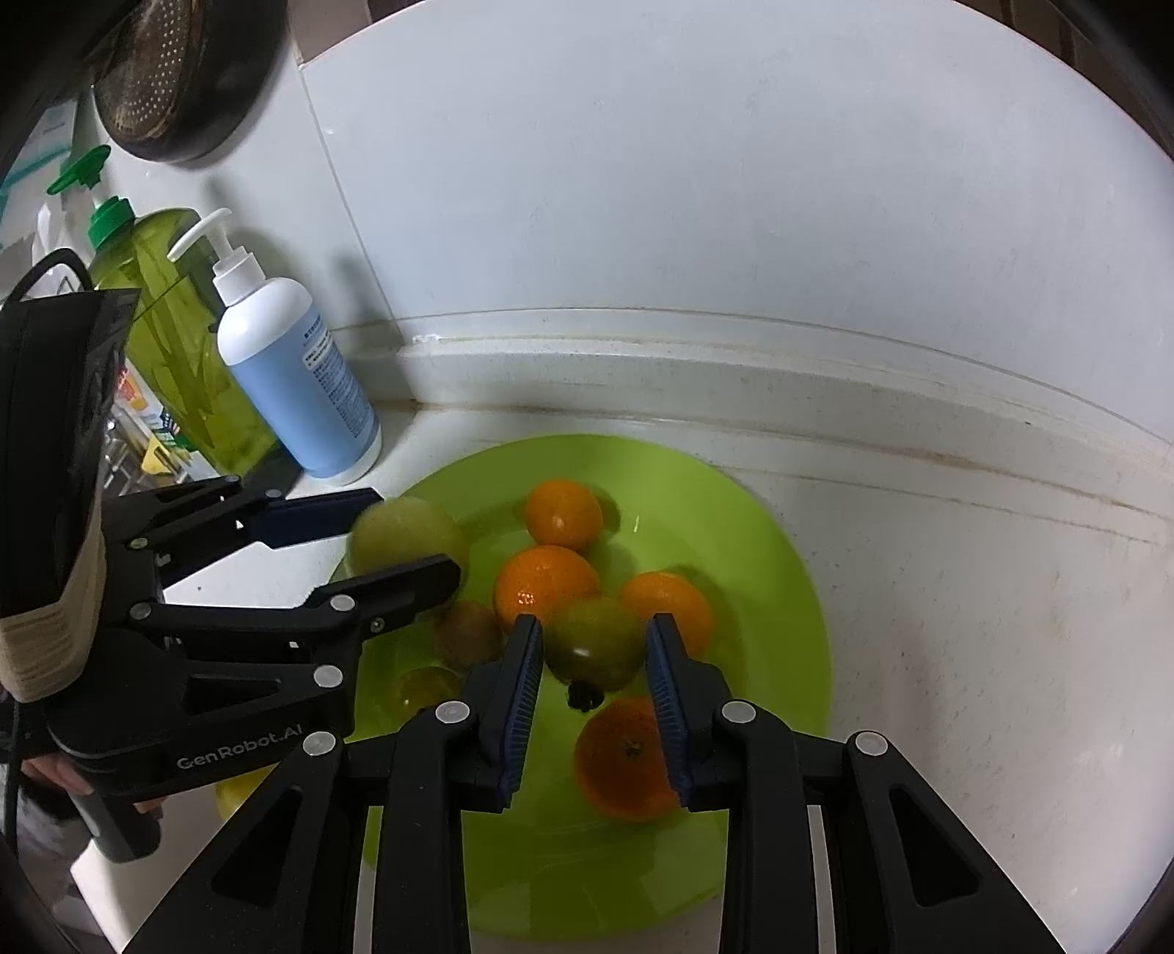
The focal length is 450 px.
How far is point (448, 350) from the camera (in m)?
0.253
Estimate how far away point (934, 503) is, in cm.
19.4
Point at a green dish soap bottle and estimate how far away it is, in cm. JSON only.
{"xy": [218, 405], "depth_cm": 19.7}
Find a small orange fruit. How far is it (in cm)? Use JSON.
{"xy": [564, 514], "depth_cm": 18.2}
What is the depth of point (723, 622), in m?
0.166
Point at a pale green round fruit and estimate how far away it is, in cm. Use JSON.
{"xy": [397, 531], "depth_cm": 15.7}
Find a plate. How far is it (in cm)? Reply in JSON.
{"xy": [552, 869], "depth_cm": 11.9}
